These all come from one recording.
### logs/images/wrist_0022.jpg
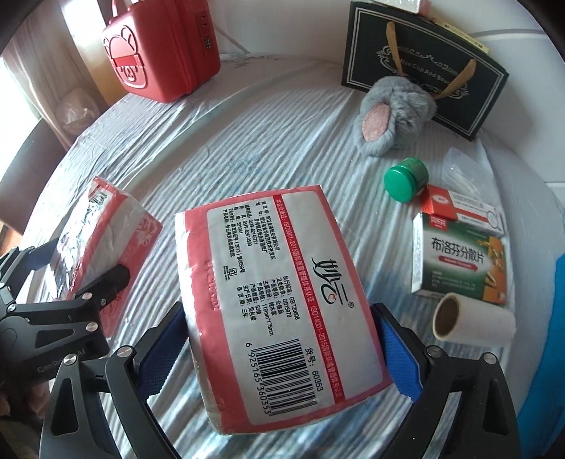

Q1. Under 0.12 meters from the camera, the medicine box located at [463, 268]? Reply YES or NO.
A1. NO

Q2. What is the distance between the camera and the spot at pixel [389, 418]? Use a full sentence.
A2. From where the picture was taken, the spot at pixel [389, 418] is about 0.135 meters away.

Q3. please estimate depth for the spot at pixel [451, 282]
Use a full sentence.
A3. The z-distance from the camera to the spot at pixel [451, 282] is 0.170 meters.

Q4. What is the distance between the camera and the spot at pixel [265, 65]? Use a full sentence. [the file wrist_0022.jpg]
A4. The spot at pixel [265, 65] has a depth from the camera of 0.397 meters.

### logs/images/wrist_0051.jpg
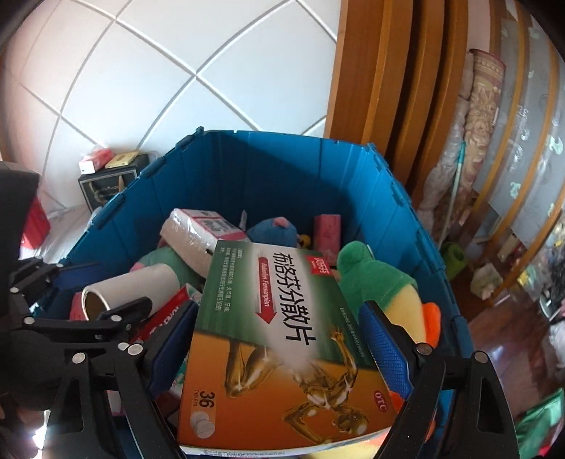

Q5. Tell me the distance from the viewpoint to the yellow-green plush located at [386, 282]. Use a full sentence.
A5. The depth of the yellow-green plush located at [386, 282] is 0.147 meters.

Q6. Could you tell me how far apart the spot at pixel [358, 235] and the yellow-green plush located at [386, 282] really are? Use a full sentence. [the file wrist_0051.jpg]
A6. The estimated distance from the yellow-green plush located at [386, 282] to the spot at pixel [358, 235] is 0.289 meters.

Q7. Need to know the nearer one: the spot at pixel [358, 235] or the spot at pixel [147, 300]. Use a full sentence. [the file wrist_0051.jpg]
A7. The spot at pixel [358, 235] and the spot at pixel [147, 300] differ in depth, and the closer of them is the spot at pixel [147, 300].

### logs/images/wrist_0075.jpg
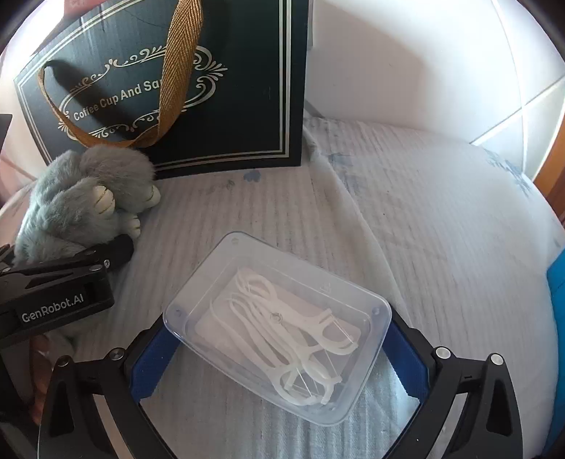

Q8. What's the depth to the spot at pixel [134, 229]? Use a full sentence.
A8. From the lens, the spot at pixel [134, 229] is about 0.133 meters away.

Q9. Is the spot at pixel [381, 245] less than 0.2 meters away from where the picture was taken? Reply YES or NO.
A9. YES

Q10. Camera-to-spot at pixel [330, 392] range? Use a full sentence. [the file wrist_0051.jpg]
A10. The distance from the camera to the spot at pixel [330, 392] is 0.071 meters.

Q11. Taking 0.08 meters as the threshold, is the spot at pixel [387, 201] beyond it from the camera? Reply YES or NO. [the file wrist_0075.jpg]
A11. YES

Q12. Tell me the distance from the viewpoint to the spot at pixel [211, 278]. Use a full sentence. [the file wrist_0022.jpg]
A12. The distance between the lens and the spot at pixel [211, 278] is 0.094 meters.

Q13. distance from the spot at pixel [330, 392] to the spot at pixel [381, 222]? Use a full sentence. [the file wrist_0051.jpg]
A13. The Euclidean distance from the spot at pixel [330, 392] to the spot at pixel [381, 222] measures 0.298 meters.

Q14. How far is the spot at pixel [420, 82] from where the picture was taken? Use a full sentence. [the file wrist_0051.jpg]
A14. Looking through the camera, the spot at pixel [420, 82] is about 0.500 meters away.

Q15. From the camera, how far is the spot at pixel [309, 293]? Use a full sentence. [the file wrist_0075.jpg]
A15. The photo places the spot at pixel [309, 293] at a depth of 0.095 meters.

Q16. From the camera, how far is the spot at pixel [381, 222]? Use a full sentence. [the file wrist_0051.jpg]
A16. The camera's distance to the spot at pixel [381, 222] comes out to 0.325 meters.

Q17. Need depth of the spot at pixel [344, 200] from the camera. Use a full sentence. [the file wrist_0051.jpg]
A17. As far as I can tell, the spot at pixel [344, 200] is 0.524 meters from the camera.

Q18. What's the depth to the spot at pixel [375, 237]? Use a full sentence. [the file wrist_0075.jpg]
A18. The range from the camera to the spot at pixel [375, 237] is 0.136 meters.

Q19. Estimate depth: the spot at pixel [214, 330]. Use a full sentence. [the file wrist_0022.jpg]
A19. The estimated depth of the spot at pixel [214, 330] from the camera is 0.084 meters.

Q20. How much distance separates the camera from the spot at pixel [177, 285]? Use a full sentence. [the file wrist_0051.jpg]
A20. The scene depth at the spot at pixel [177, 285] is 0.214 meters.

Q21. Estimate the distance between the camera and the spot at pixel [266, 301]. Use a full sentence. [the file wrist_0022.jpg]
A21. The camera's distance to the spot at pixel [266, 301] comes out to 0.090 meters.

